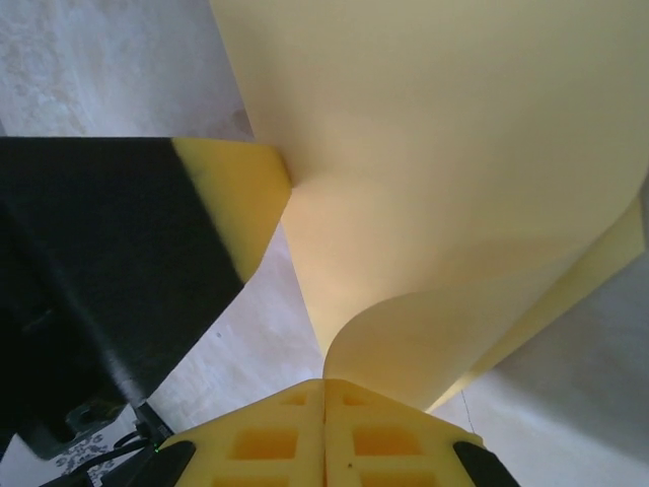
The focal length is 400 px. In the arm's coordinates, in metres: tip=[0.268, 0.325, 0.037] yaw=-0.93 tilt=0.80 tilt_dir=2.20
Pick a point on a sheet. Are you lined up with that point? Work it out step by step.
Sheet: at (446, 152)
Going straight down, the gripper lands at: (390, 350)
Error right in the picture ≈ 0.010 m
Error up in the picture ≈ 0.055 m
Picture right, in the arm's axes = (cos(yaw), sin(yaw)) = (cos(-0.93), sin(-0.93)) = (0.598, -0.802)
Picture up, in the arm's axes = (-sin(yaw), cos(yaw)) = (0.802, 0.598)
Move = error right * picture right + error up * picture up = 0.010 * (0.598, -0.802) + 0.055 * (0.802, 0.598) = (0.050, 0.025) m
New position = tip + move = (0.268, 0.325) + (0.050, 0.025) = (0.318, 0.350) m
Length of the move = sqrt(0.050^2 + 0.025^2) = 0.056 m
Lined up (within 0.02 m)? 0.056 >= 0.02, so no
